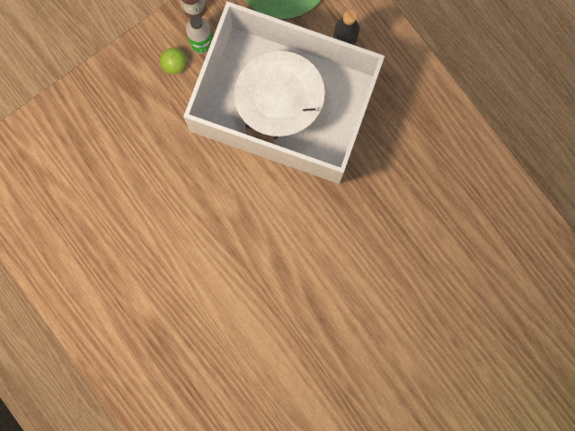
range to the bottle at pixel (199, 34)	2.43 m
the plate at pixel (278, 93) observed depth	2.46 m
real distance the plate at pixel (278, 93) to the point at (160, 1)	1.10 m
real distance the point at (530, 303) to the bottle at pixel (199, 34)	1.05 m
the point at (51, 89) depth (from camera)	2.56 m
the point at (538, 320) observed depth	2.50 m
